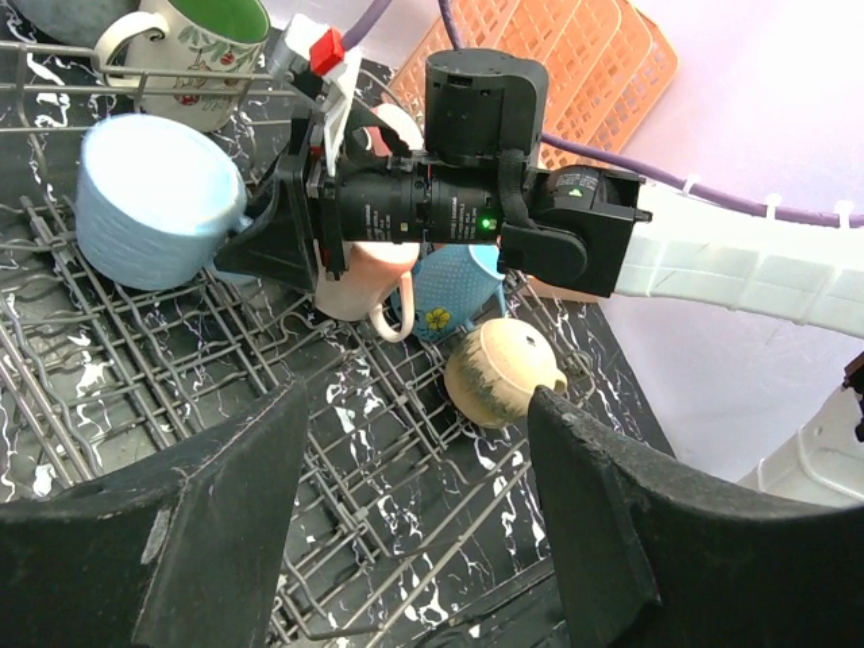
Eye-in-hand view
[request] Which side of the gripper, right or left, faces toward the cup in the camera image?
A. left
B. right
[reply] A.
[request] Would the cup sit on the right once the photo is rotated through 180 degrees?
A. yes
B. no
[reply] A.
